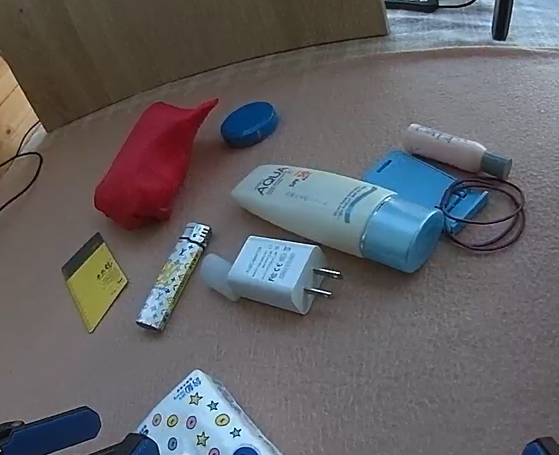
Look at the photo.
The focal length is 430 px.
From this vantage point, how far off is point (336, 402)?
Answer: 190 mm
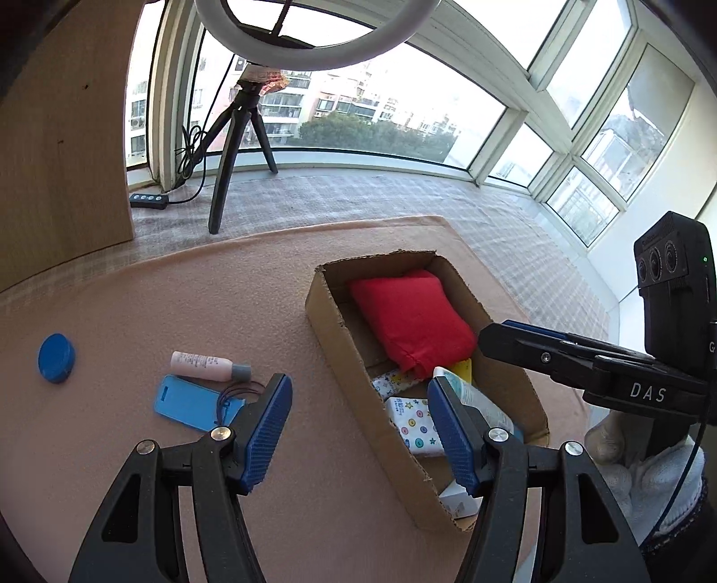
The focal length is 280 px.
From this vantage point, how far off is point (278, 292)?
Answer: 282 mm
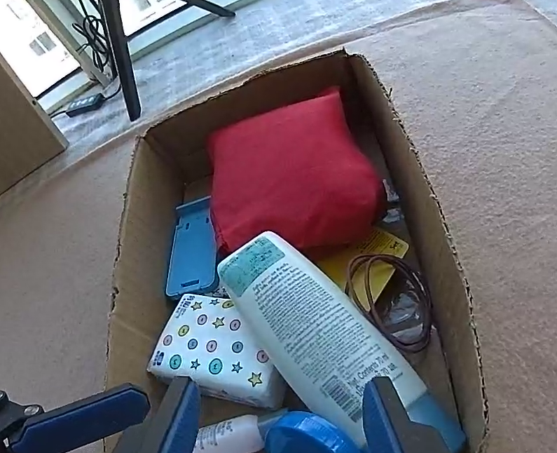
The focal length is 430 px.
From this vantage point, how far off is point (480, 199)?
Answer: 241 mm
